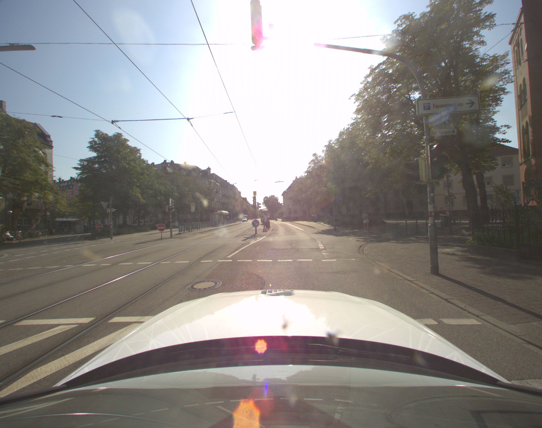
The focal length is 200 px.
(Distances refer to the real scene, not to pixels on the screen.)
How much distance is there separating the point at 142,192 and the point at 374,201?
52.0 m

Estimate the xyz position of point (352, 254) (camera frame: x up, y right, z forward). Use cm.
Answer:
(-158, 297, 778)

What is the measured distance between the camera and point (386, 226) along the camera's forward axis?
21679mm

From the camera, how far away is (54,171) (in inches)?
1297

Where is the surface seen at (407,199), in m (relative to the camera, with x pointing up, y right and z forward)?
(2.53, 26.01, 39.68)

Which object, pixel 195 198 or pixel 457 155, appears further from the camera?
pixel 195 198

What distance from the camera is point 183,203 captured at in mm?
43282

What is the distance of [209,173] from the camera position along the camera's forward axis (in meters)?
71.0

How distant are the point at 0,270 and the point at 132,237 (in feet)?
49.4

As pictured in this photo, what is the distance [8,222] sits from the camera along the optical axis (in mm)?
29387

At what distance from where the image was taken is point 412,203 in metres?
45.2

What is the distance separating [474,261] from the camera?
5508 millimetres

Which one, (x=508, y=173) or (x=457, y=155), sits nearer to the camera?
(x=457, y=155)

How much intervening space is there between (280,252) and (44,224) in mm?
51094

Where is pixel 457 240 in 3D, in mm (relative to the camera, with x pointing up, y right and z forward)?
(-1210, 8154, 9044)

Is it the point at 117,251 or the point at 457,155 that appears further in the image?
the point at 457,155

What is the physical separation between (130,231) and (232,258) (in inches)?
1006

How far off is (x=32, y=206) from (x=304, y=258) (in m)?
47.8

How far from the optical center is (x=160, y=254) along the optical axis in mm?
8992

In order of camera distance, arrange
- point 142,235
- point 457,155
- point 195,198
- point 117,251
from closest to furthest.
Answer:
point 117,251, point 457,155, point 142,235, point 195,198

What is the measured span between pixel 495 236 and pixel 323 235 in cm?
928

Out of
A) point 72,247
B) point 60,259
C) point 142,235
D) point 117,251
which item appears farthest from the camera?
point 142,235

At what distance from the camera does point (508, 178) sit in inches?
1349
